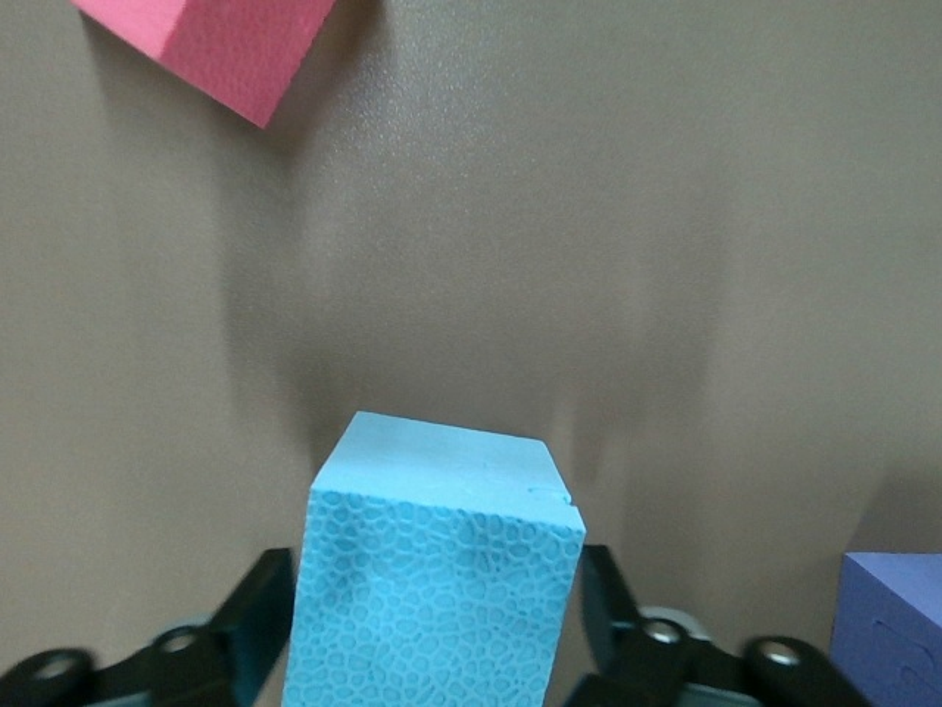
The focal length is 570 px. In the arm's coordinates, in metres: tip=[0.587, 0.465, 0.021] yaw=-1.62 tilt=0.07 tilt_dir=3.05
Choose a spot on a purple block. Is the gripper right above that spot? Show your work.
Purple block: pixel (888, 625)
Where the gripper would land: (436, 563)
Offset right in the image ≈ 0.135 m
Offset up in the image ≈ -0.022 m
Image right, in the arm's axes = (cos(yaw), sin(yaw)) = (cos(-1.62), sin(-1.62)) = (-0.049, -0.999)
Image up, in the arm's axes = (-sin(yaw), cos(yaw)) = (0.999, -0.049)
Move = offset right · image right + offset up · image up = 0.135 · (-0.049, -0.999) + (-0.022) · (0.999, -0.049) = (-0.029, -0.134) m
Target = tip + move = (0.587, 0.465) + (-0.029, -0.134) = (0.558, 0.331) m
Distance to move = √((-0.029)² + (-0.134)²) = 0.137 m
Lined up (within 0.02 m)? 0.137 ≥ 0.02, so no
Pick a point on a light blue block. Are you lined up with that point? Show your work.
Light blue block: pixel (446, 530)
Where the gripper would land: (436, 563)
Offset right in the image ≈ 0.005 m
Offset up in the image ≈ 0.032 m
Image right, in the arm's axes = (cos(yaw), sin(yaw)) = (cos(-1.62), sin(-1.62)) = (-0.049, -0.999)
Image up, in the arm's axes = (-sin(yaw), cos(yaw)) = (0.999, -0.049)
Move = offset right · image right + offset up · image up = 0.005 · (-0.049, -0.999) + 0.032 · (0.999, -0.049) = (0.032, -0.007) m
Target = tip + move = (0.587, 0.465) + (0.032, -0.007) = (0.619, 0.458) m
Distance to move = √(0.032² + (-0.007)²) = 0.033 m
Lined up (within 0.02 m)? 0.033 ≥ 0.02, so no
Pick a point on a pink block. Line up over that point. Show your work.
Pink block: pixel (240, 50)
Where the gripper would land: (436, 563)
Offset right in the image ≈ -0.042 m
Offset up in the image ≈ 0.134 m
Image right, in the arm's axes = (cos(yaw), sin(yaw)) = (cos(-1.62), sin(-1.62)) = (-0.049, -0.999)
Image up, in the arm's axes = (-sin(yaw), cos(yaw)) = (0.999, -0.049)
Move = offset right · image right + offset up · image up = -0.042 · (-0.049, -0.999) + 0.134 · (0.999, -0.049) = (0.136, 0.035) m
Target = tip + move = (0.587, 0.465) + (0.136, 0.035) = (0.723, 0.500) m
Distance to move = √(0.136² + 0.035²) = 0.140 m
Lined up to begin with (within 0.02 m)? 0.140 ≥ 0.02, so no
